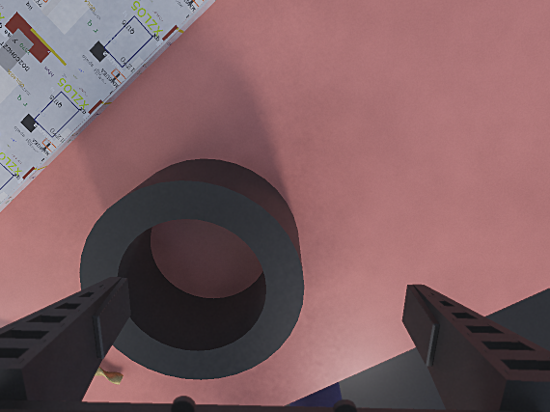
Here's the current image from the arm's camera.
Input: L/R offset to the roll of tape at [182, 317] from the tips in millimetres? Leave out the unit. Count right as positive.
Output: -52
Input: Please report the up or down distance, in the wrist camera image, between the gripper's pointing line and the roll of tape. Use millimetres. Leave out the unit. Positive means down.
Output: 58
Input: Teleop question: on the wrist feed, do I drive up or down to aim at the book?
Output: up
